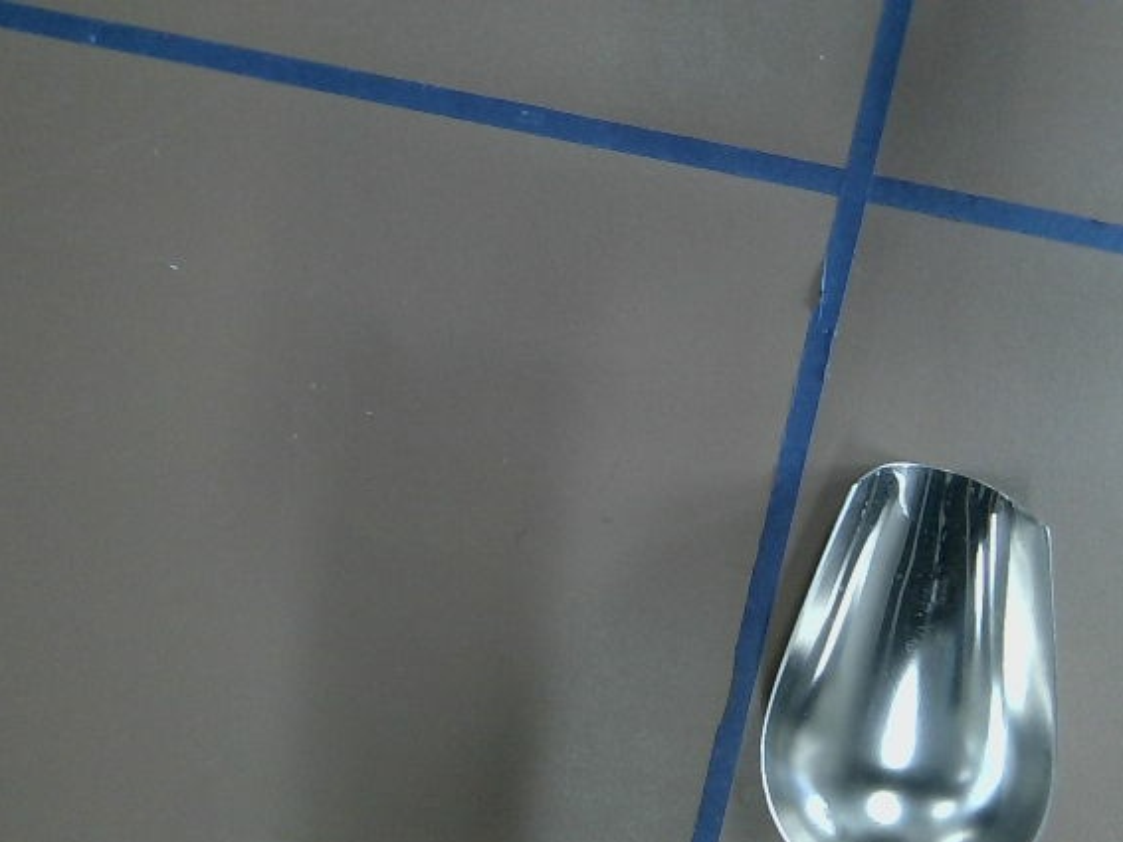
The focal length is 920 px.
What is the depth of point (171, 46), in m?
0.340
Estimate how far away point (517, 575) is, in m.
0.346
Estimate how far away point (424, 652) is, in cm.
34.9
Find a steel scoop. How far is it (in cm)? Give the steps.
Pixel: (918, 694)
Edge pixels: (771, 690), (1054, 690)
Size in the image = 1054 - 771 = 283 px
Real size ≈ 9.7 cm
Depth = focal length · real size / size in the image = 920 · 9.7 / 283 = 31.5 cm
